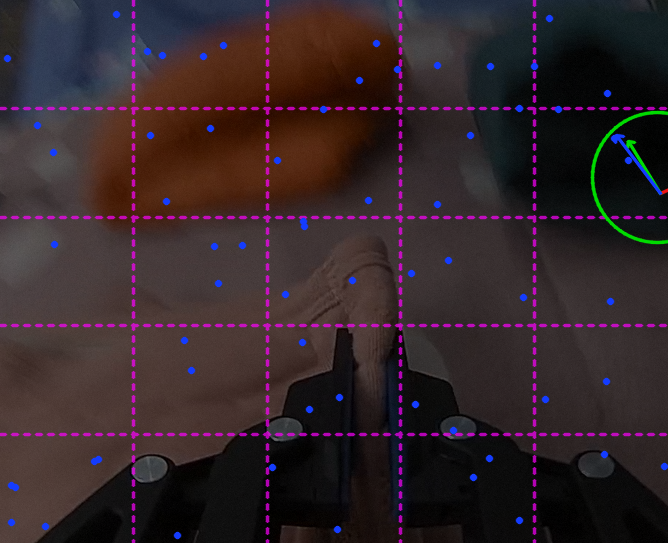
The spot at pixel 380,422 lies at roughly 10.0 centimetres from the camera.
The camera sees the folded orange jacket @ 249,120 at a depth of 31.1 centimetres.
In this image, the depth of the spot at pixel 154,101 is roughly 31.1 centimetres.
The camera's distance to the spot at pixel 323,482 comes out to 7.2 centimetres.
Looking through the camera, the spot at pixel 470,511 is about 6.4 centimetres away.
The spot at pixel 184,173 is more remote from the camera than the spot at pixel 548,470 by 23.1 centimetres.
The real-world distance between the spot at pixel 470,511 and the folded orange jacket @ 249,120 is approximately 30.1 centimetres.
